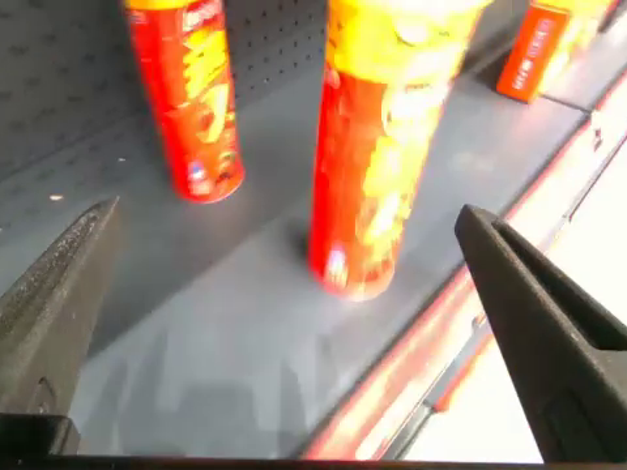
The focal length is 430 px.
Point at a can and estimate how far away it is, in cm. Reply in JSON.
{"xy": [175, 26], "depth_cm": 26.8}
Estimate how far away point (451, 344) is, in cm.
30.5
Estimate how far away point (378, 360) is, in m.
0.283
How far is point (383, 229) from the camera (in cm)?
26.7
